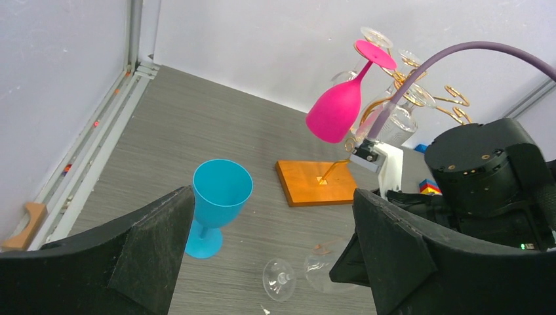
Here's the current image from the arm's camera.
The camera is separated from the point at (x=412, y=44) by 79.2 centimetres.
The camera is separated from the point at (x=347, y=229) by 64.8 centimetres.
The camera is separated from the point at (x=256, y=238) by 54.0 centimetres.
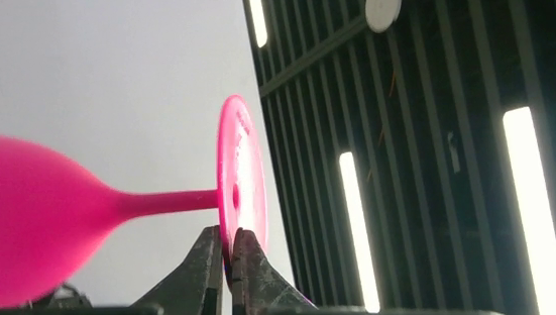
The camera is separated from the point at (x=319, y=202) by 297.6 centimetres.
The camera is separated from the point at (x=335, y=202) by 283.2 centimetres.
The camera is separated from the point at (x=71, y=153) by 83.7 centimetres.
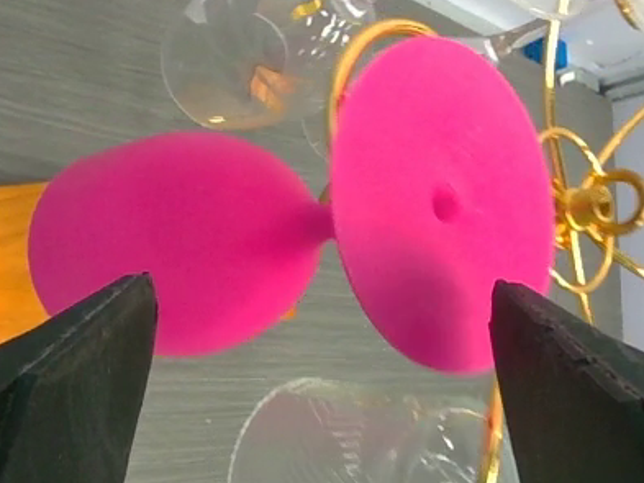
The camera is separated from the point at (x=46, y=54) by 45.1 centimetres.
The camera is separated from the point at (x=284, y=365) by 54.5 centimetres.
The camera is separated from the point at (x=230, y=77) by 27.9 centimetres.
